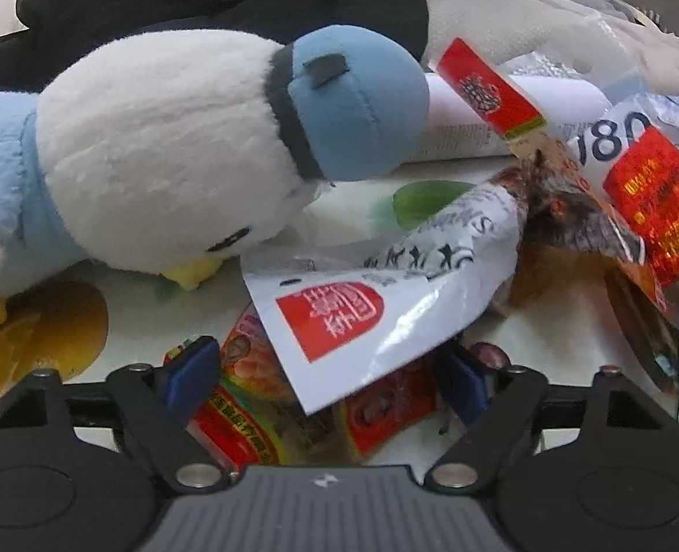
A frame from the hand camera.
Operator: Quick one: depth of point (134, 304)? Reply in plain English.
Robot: About 182 mm.
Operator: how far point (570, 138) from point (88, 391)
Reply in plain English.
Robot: Looks like 298 mm.
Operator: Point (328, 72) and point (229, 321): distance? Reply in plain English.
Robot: Around 106 mm, point to point.
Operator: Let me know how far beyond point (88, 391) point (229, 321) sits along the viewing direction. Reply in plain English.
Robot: I'd say 95 mm.
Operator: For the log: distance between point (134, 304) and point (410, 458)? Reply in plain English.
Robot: The distance is about 134 mm.
